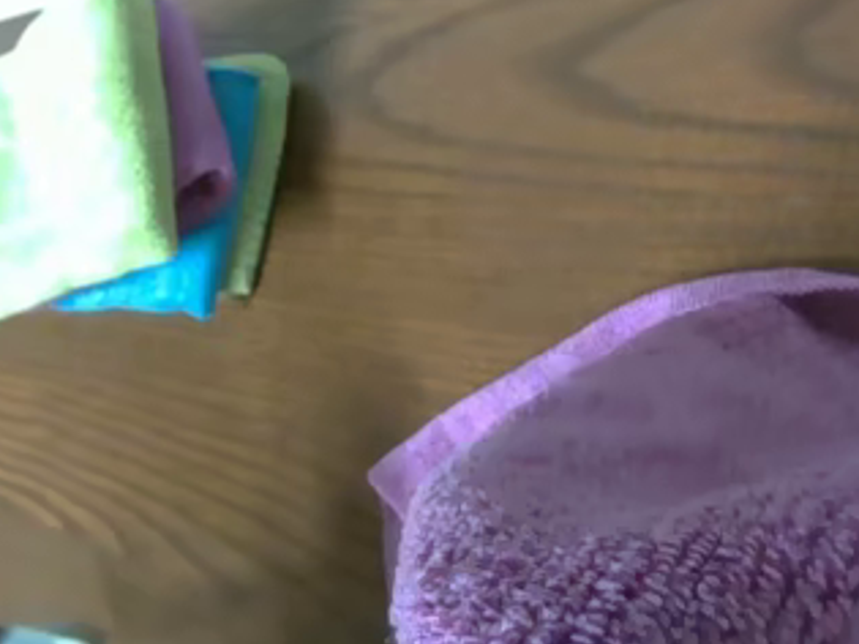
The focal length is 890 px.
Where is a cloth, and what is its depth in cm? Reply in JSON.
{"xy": [58, 178], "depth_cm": 40.1}
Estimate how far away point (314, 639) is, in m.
0.37
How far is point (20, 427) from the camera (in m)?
0.54
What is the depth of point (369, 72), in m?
0.43
